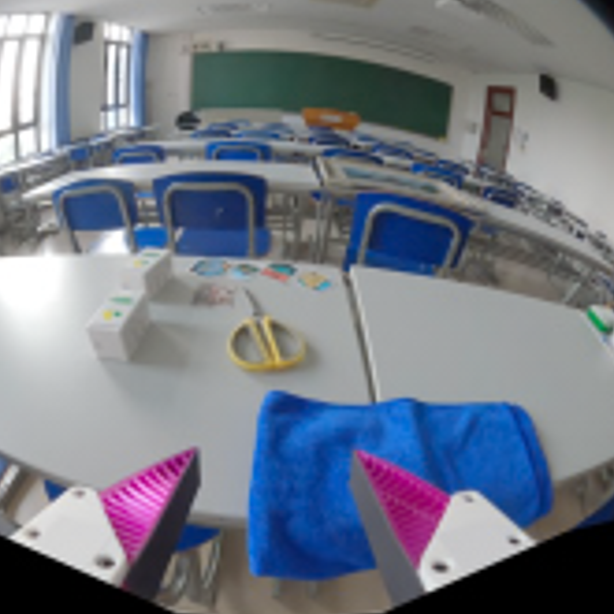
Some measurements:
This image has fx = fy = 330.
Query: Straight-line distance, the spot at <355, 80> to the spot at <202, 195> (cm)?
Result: ~624.2 centimetres
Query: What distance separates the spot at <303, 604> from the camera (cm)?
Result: ~61.8 centimetres
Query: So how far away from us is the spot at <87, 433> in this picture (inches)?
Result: ~8.8 inches
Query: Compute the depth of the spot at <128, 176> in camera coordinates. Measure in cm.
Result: ~104.2 centimetres
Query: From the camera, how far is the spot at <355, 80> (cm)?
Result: ~533.0 centimetres
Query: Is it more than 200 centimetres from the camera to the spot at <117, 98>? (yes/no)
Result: yes
